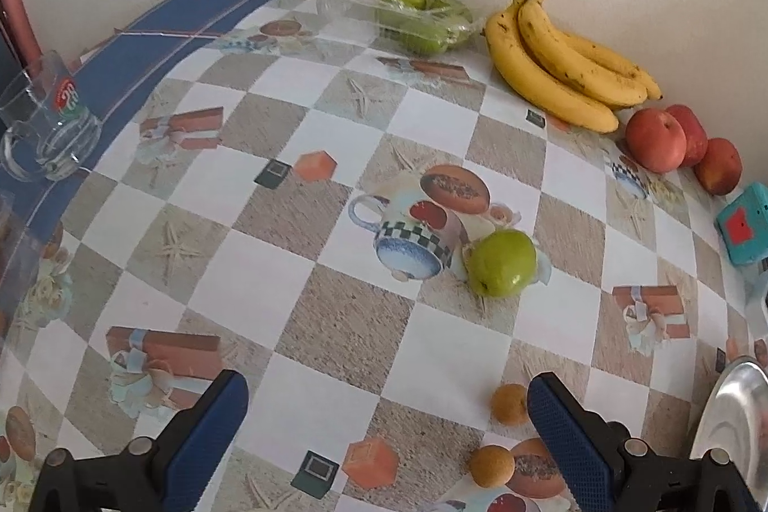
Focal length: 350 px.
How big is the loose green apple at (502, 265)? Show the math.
Actual size ≈ 4.1 cm
Edge pixels: (494, 230), (509, 297)
Apparent size = √((509 − 494)² + (297 − 230)²) = 69 px
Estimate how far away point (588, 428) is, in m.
0.073
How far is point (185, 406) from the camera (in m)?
0.170
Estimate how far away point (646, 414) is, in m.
0.189
